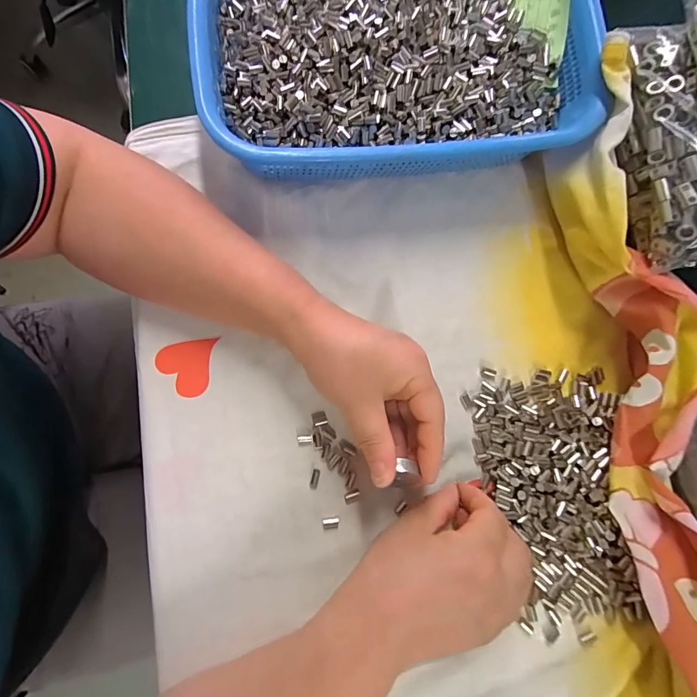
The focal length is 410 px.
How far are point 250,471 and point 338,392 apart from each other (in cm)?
10.1

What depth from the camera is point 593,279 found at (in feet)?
1.031

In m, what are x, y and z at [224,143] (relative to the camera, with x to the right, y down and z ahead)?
(-0.081, -0.132, 0.241)

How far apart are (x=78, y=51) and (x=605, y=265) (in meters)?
1.324

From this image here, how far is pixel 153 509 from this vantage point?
0.935ft

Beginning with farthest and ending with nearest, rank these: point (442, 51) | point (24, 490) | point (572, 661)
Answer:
1. point (572, 661)
2. point (442, 51)
3. point (24, 490)

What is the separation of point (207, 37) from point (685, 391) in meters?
0.401

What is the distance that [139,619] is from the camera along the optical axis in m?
0.440

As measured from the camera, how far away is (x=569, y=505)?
318 millimetres

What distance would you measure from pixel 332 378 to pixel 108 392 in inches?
11.75

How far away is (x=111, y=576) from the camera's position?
17.19 inches

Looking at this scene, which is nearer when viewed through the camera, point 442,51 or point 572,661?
point 442,51

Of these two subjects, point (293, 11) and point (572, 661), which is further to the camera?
point (572, 661)

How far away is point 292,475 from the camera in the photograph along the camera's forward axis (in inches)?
12.02

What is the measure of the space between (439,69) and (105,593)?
58.2 cm

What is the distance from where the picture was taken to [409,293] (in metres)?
0.323

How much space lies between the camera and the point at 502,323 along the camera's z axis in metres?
0.331

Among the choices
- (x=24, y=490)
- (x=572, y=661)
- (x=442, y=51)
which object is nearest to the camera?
(x=24, y=490)

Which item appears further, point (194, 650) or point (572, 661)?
point (572, 661)

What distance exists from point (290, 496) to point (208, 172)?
0.257 metres

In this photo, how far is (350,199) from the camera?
33.0cm

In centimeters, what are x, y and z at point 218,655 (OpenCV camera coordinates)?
(-8.8, 19.7, 28.2)

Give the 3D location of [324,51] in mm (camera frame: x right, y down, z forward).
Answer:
(-18, -216, 272)
